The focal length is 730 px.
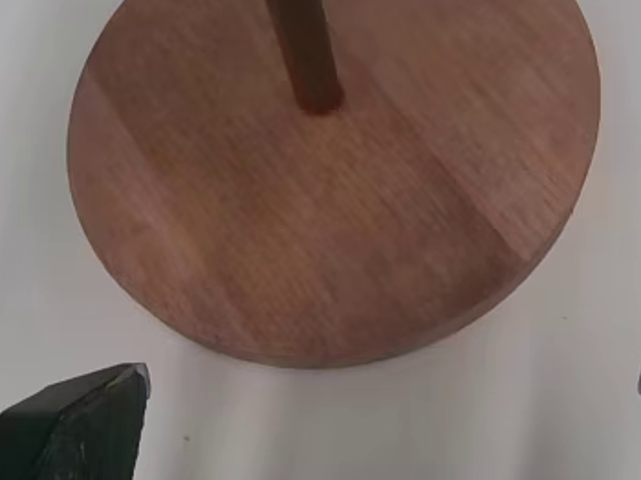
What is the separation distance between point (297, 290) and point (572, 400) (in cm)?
7.0

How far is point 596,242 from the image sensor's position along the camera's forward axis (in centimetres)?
17.8

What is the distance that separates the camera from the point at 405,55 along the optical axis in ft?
0.651

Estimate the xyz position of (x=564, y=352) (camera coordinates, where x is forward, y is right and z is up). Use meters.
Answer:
(0.168, 0.058, -0.027)

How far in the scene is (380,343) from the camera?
170mm

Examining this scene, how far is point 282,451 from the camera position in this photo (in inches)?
6.81

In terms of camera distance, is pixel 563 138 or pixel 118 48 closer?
pixel 563 138

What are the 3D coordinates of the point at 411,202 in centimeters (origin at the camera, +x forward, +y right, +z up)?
(18.1, 2.3, 0.9)

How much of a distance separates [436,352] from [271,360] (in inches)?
1.59

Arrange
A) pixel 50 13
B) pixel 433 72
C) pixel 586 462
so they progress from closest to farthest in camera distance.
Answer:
1. pixel 586 462
2. pixel 433 72
3. pixel 50 13

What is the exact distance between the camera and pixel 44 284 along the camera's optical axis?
208mm

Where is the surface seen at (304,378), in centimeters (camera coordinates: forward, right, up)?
(17.9, -0.4, -3.5)

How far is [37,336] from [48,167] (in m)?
0.054

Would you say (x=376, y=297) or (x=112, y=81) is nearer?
(x=376, y=297)

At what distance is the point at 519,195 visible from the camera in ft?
0.579

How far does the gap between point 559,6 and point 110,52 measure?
12.8 cm

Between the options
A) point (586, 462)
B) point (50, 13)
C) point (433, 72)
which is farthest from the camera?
point (50, 13)

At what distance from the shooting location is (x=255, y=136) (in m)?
0.198

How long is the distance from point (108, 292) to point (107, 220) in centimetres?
2.0

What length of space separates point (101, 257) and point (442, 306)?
9.2cm

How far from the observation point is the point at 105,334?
7.77 inches

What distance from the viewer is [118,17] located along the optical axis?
0.743ft
